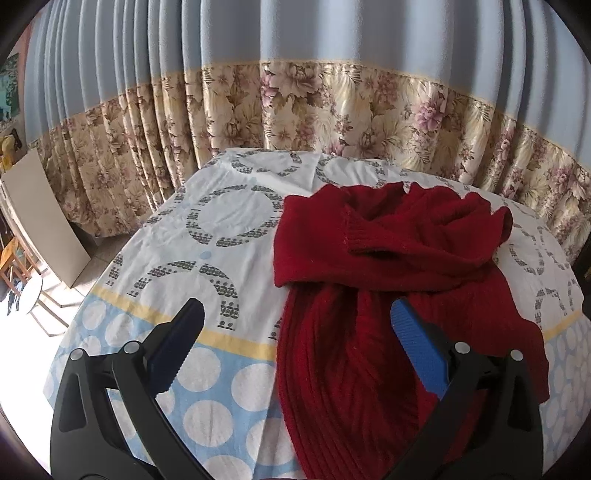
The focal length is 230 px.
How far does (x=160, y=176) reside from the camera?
0.838 meters

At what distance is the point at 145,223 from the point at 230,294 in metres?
0.234

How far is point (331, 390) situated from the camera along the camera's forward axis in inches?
6.11

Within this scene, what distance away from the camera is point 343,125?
566 millimetres

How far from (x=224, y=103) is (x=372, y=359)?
2.448 ft

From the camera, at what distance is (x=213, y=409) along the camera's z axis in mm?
153

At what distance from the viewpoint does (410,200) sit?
33.1cm

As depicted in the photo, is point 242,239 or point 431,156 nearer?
point 242,239

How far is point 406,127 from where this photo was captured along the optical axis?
55.5 cm

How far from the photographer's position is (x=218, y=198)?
0.399 m

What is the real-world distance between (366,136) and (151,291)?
65.6 cm

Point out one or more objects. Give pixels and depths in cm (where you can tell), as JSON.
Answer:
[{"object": "leaning board", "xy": [40, 220]}, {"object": "dark red knitted sweater", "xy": [370, 295], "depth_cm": 21.3}]

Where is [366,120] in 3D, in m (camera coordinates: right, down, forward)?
(0.204, -0.334, 0.577)

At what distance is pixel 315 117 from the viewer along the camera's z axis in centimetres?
67.2

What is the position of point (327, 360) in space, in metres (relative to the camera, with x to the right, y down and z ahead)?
(0.028, 0.108, 0.177)

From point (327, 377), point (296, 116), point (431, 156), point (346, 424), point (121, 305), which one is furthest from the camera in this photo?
point (296, 116)

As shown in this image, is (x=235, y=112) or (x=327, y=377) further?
(x=235, y=112)

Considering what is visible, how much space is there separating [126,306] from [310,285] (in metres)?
0.238
